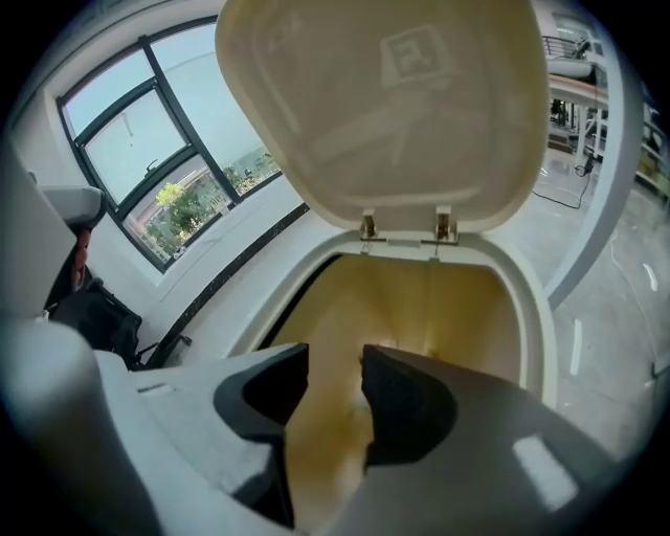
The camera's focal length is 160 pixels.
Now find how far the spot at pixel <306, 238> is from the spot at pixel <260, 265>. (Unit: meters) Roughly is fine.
~0.40 meters

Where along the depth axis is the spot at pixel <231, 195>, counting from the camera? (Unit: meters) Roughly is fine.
It's about 1.20 meters away.

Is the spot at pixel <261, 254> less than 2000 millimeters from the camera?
yes

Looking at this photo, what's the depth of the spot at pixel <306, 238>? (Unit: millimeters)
1103 millimeters from the camera.

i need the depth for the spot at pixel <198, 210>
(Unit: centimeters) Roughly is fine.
That's 108 centimeters.

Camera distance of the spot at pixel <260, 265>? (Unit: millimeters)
That's 1115 millimeters.

